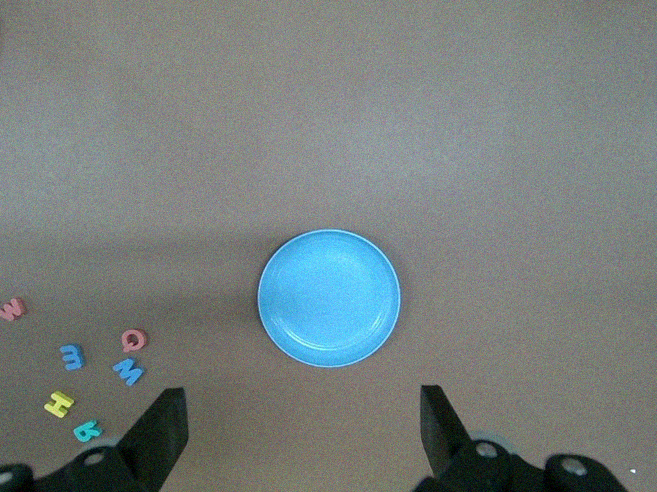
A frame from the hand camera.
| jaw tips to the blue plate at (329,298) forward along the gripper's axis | 40.3cm. |
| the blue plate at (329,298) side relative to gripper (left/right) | Right. |
